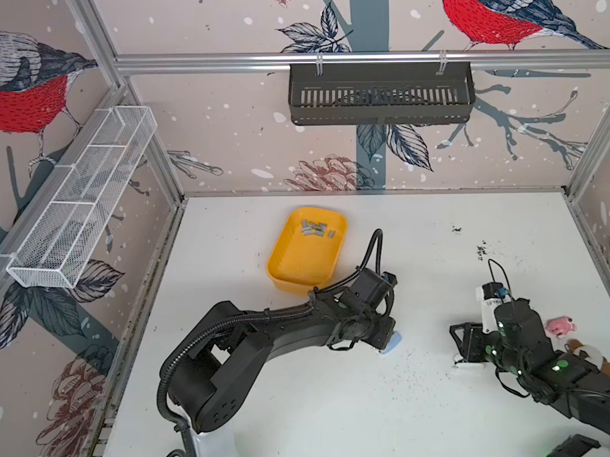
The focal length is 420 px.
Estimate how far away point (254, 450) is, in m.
0.799
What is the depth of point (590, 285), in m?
1.048
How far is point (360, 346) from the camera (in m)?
0.820
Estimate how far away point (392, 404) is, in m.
0.853
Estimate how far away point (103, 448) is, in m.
0.808
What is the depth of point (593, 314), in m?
0.979
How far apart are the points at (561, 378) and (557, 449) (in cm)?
17.4
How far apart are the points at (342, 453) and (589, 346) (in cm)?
57.4
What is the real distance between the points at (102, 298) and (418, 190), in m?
0.880
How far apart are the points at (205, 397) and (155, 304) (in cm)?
62.1
